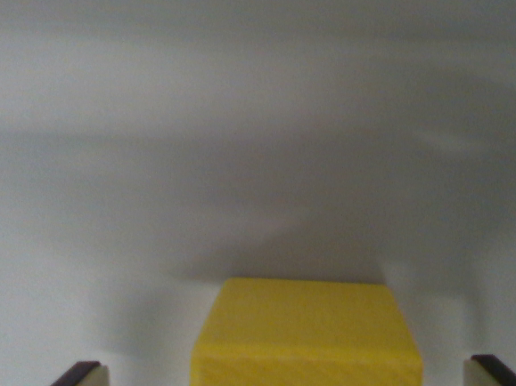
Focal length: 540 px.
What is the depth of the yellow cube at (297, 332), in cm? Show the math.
Actual span ≈ 4.1 cm
Edges: (200, 332), (408, 332)
Apparent span = 408 − 200 = 208 px
Distance = focal length × actual span / apparent span = 540 × 4.1 / 208 = 10.6 cm
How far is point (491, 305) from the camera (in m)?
0.139
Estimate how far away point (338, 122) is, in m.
0.132
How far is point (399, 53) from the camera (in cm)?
12.9
